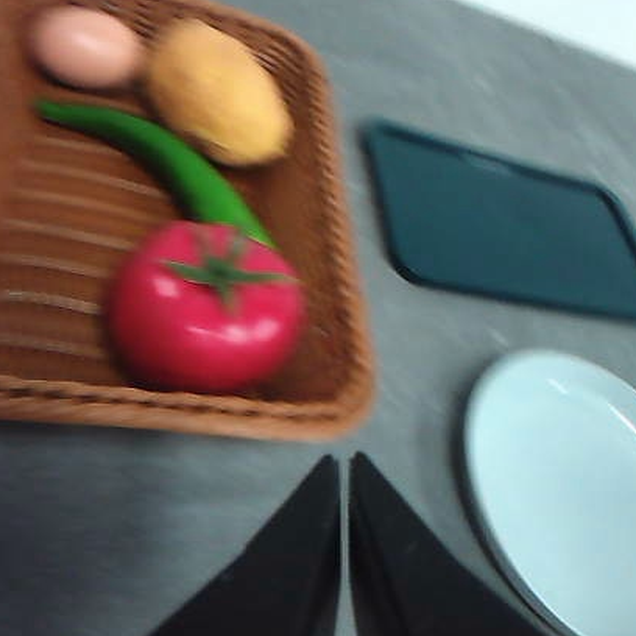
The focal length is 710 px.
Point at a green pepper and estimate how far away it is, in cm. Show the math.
Position in the image: (211, 198)
Edges: (75, 104), (264, 228)
Size in pixels = sqrt((264 - 75)**2 + (228 - 104)**2) = 226 px
True size ~ 12.6 cm
Distance = focal length * true size / size in pixels = 710 * 12.6 / 226 = 39.6 cm
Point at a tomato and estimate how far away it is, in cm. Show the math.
Position in the image: (206, 310)
Edges: (110, 300), (303, 314)
Size in pixels = sqrt((303 - 110)**2 + (314 - 300)**2) = 194 px
True size ~ 8.0 cm
Distance = focal length * true size / size in pixels = 710 * 8.0 / 194 = 29.3 cm
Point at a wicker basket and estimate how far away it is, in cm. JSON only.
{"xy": [16, 217], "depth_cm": 34.5}
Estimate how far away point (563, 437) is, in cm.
43.3
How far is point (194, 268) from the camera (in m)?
0.283
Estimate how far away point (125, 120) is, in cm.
38.4
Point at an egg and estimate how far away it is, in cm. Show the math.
Position in the image: (86, 47)
Edges: (77, 86), (93, 10)
Size in pixels = sqrt((93 - 77)**2 + (86 - 10)**2) = 78 px
True size ~ 4.2 cm
Distance = focal length * true size / size in pixels = 710 * 4.2 / 78 = 38.2 cm
